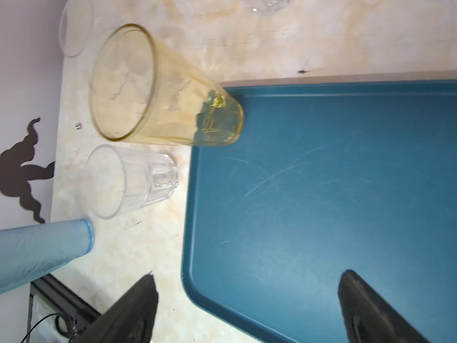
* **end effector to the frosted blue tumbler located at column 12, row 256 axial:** 165 mm
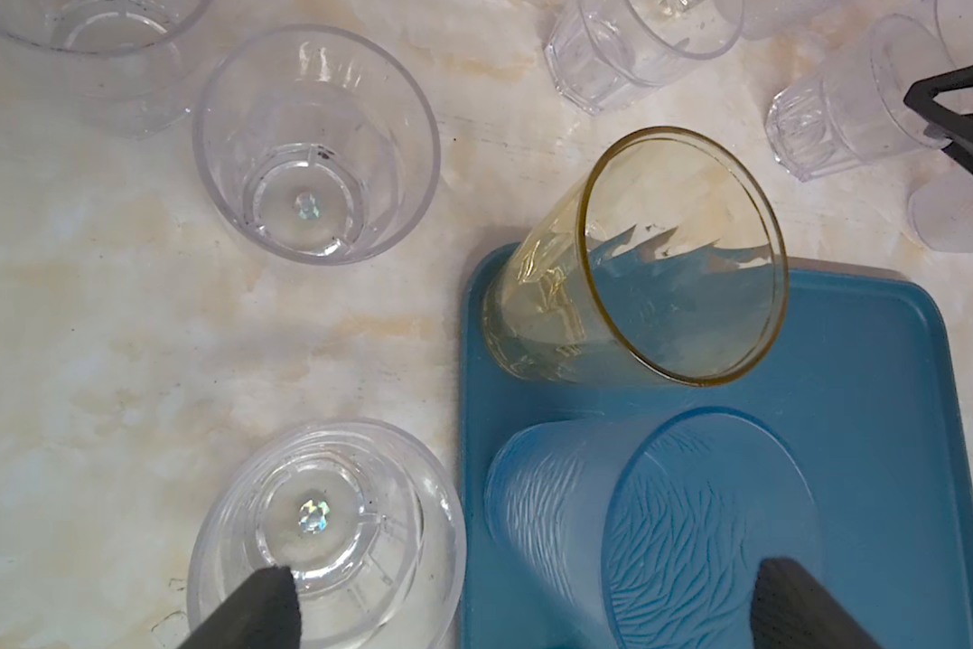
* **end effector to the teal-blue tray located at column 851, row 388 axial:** 266 mm
